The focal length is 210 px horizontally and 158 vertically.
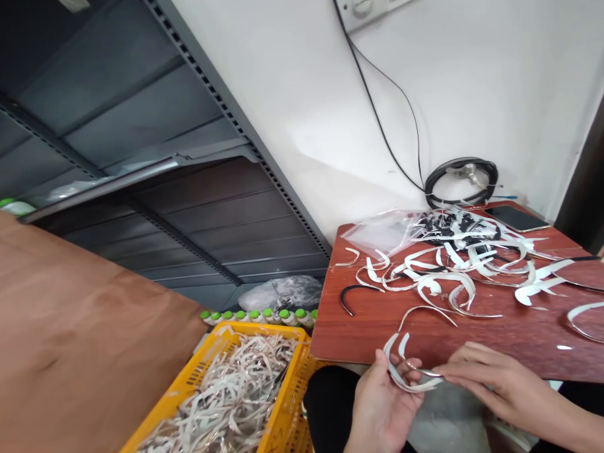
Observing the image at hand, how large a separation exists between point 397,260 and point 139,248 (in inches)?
66.88

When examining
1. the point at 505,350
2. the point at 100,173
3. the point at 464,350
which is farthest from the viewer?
the point at 100,173

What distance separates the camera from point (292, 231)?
3.030 feet

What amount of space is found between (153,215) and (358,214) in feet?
3.158

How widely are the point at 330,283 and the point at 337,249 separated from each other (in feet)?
0.535

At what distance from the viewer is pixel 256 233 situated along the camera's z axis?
3.316ft

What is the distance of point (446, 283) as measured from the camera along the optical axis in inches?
17.38

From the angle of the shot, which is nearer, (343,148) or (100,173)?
(343,148)

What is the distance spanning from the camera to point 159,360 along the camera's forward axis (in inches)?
39.09

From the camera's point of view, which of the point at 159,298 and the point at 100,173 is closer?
the point at 100,173

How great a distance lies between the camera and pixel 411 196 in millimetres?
691

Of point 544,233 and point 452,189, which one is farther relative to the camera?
point 452,189

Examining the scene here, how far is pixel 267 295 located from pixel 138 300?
0.542m

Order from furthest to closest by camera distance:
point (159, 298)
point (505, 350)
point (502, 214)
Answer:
point (159, 298), point (502, 214), point (505, 350)

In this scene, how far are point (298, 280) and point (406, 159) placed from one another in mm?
921

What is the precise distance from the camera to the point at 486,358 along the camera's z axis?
23.1cm

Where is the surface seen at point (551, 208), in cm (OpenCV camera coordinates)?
(73.1, -6.8, 53.4)

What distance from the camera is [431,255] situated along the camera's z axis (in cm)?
53.4

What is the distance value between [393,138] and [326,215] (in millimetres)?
439

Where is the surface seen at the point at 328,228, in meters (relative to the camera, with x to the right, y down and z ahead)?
(0.122, 0.013, 0.915)

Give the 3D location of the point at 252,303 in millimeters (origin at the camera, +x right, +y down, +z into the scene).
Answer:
(-242, 512, 1080)

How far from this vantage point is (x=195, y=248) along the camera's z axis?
1196 millimetres

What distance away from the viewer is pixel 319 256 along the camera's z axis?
103.3cm
